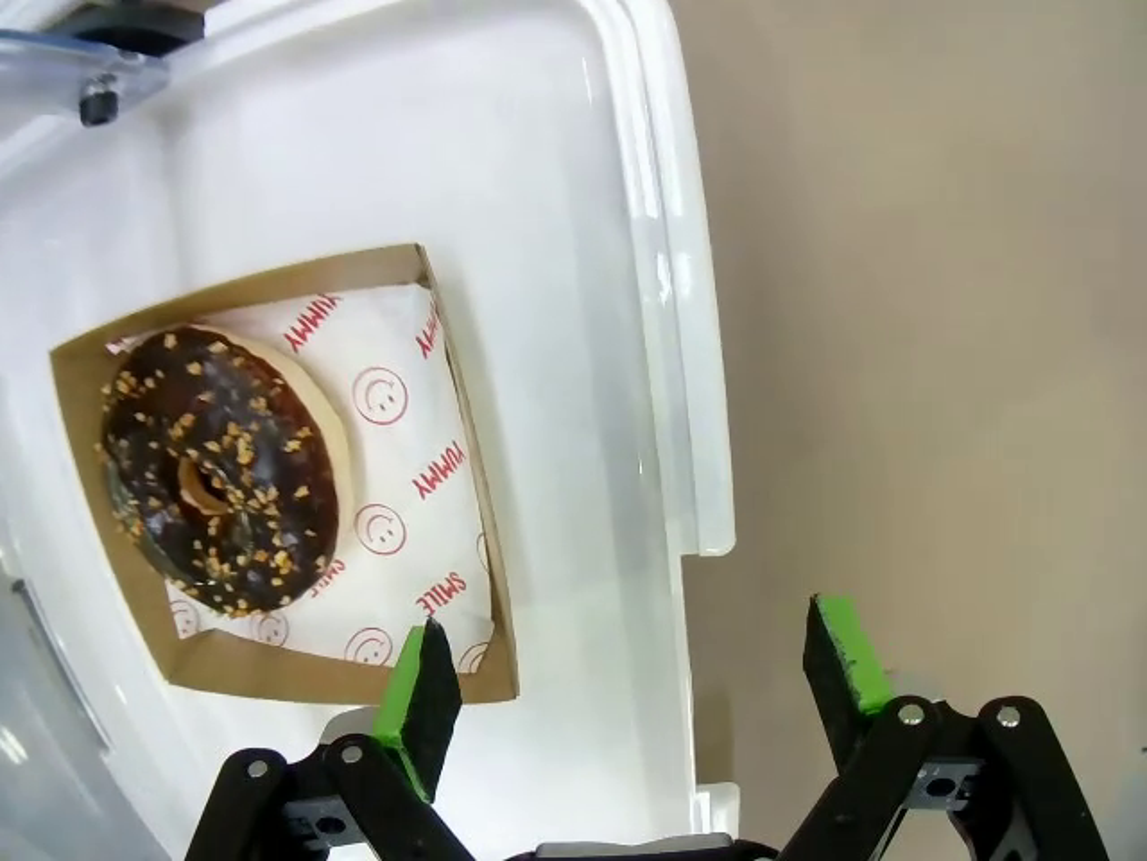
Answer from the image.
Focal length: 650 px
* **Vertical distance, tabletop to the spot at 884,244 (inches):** 0
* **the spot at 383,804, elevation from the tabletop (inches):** 5
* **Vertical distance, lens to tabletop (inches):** 7
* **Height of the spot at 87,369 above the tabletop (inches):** 1
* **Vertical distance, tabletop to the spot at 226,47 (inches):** 1
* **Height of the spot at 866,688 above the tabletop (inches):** 4
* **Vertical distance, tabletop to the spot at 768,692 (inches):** 0
